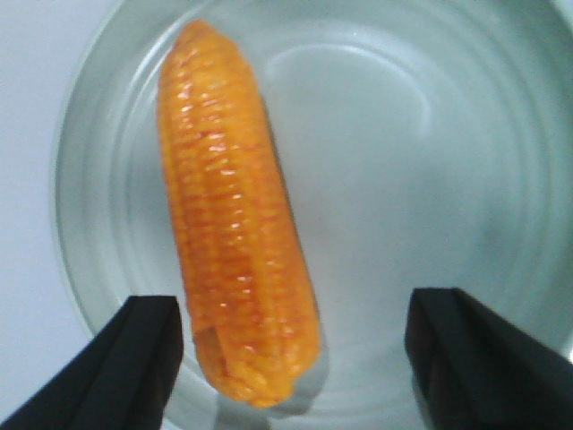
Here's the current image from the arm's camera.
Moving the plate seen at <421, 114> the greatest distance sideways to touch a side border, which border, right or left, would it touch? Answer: left
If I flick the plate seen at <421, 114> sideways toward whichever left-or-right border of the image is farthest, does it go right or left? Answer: left
